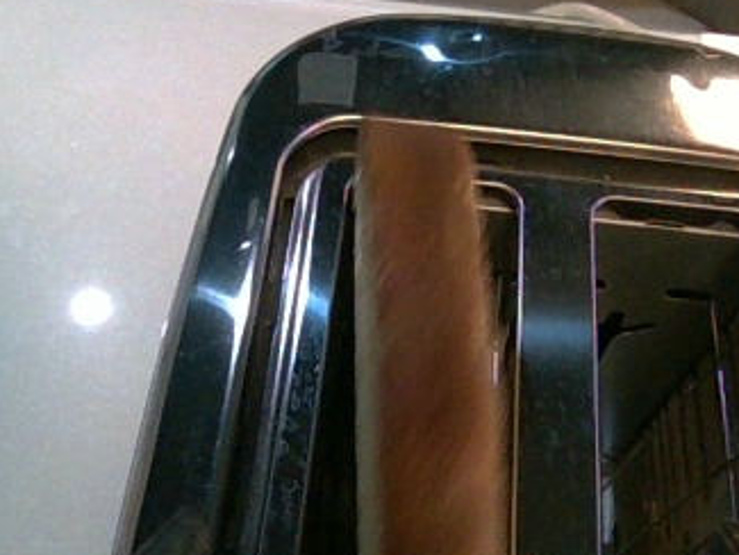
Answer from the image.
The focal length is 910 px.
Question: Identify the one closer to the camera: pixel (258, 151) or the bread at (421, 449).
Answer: bread at (421, 449)

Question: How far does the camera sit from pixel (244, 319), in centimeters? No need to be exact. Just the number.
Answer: 17

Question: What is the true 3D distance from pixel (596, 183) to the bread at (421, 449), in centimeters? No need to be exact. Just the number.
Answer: 10

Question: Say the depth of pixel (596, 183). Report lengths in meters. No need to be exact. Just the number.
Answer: 0.20

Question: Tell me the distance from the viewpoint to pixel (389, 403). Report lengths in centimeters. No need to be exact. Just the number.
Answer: 12

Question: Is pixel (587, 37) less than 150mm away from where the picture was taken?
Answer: no

